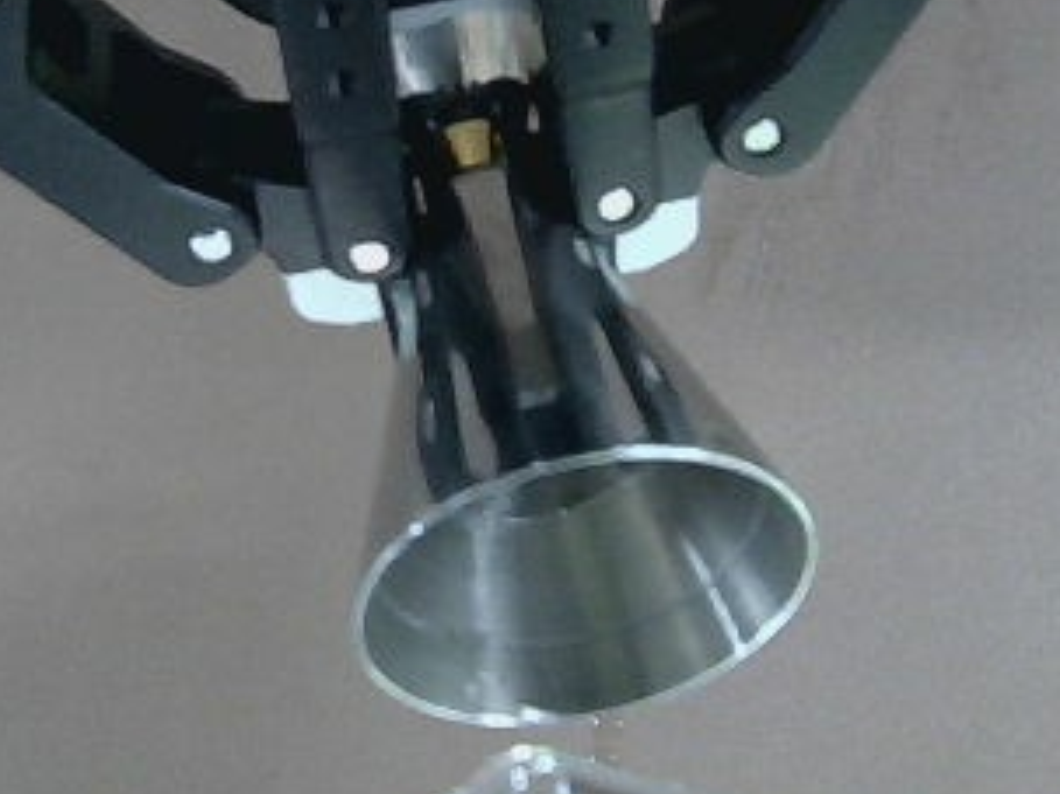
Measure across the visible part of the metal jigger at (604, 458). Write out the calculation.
Physical size ≈ 4.3 cm
Opposite edges: (389, 434), (778, 478)
Size in pixels = sqrt((778 - 389)^2 + (478 - 434)^2) = 391 px
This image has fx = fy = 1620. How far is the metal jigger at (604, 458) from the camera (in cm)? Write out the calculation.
Distance = focal length * physical size / size in pixels = 1620 * 4.3 / 391 = 17.8 cm
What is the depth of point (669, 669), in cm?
19.1
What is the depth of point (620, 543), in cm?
18.9
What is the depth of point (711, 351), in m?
0.34
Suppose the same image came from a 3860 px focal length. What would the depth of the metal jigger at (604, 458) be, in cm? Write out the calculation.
Distance = focal length * physical size / size in pixels = 3860 * 4.3 / 391 = 42.5 cm
